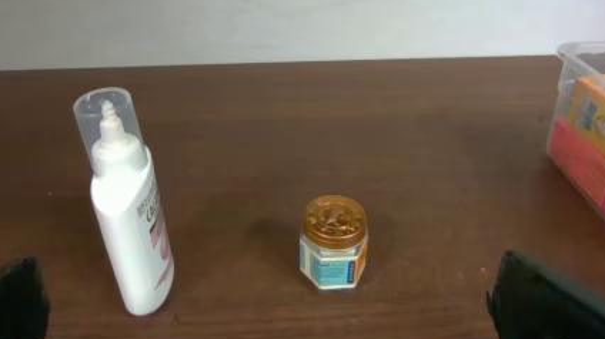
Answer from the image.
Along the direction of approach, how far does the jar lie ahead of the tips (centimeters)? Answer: approx. 15 centimeters
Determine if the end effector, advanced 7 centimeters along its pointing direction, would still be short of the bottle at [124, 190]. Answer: yes
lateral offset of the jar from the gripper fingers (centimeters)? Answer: right: 4 centimeters
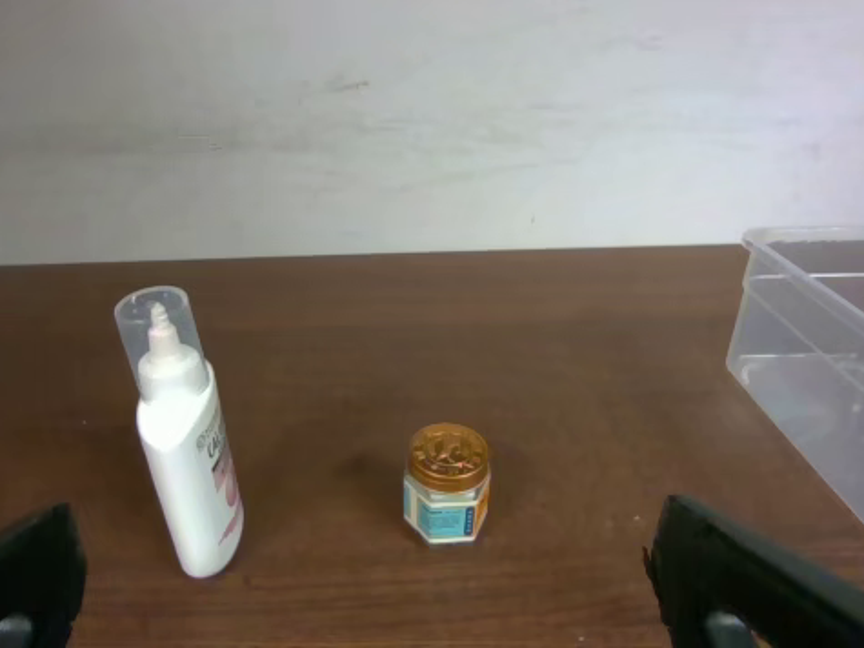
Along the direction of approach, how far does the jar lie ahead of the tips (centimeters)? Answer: approx. 15 centimeters
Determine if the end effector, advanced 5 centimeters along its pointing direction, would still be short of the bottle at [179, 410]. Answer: yes
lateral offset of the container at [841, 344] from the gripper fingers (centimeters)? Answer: right: 24 centimeters
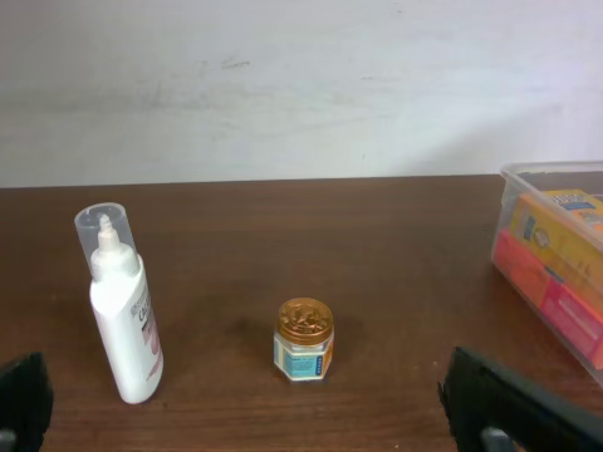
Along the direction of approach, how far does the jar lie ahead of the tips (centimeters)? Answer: approx. 15 centimeters
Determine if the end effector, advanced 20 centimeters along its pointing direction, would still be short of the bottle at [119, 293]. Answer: no
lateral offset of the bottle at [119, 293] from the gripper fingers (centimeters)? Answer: left: 8 centimeters
